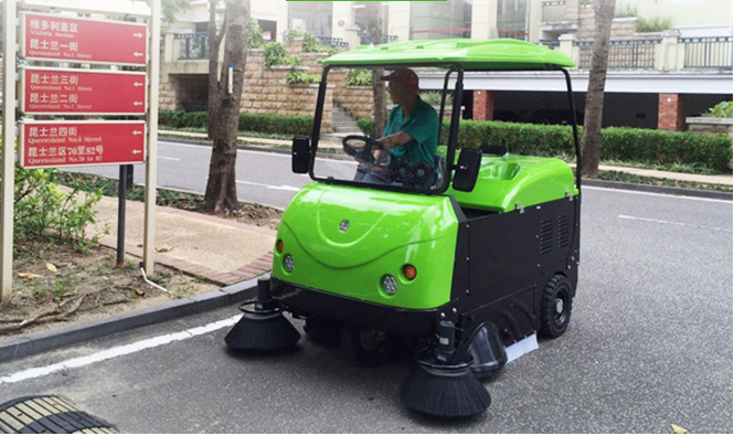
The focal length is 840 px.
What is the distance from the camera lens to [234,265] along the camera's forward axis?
321 inches

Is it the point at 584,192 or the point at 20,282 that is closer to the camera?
the point at 20,282

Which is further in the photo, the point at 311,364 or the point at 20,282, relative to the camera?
the point at 20,282

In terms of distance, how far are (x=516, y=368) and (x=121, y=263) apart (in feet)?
12.7

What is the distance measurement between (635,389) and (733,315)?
7.48 ft

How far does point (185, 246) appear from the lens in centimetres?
891

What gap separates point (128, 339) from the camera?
612 cm

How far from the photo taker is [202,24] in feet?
145

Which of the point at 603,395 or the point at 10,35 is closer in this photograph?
the point at 603,395

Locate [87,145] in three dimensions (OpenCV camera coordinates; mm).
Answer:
(-2292, -598, 6926)

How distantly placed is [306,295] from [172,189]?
30.1 ft

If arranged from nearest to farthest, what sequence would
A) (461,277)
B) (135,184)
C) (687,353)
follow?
1. (461,277)
2. (687,353)
3. (135,184)

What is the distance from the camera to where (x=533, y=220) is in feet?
19.1

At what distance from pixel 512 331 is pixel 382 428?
152 cm

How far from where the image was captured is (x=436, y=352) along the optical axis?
4836mm

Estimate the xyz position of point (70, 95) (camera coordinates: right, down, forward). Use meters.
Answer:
(-2.36, -0.97, 6.71)

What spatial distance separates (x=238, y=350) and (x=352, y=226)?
51.5 inches

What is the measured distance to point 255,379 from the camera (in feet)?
17.5

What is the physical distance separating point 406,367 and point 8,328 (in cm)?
279

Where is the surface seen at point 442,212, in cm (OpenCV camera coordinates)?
(44, -3, 499)

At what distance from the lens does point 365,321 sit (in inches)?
200

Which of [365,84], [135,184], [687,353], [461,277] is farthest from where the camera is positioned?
[135,184]

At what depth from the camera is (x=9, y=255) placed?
645cm
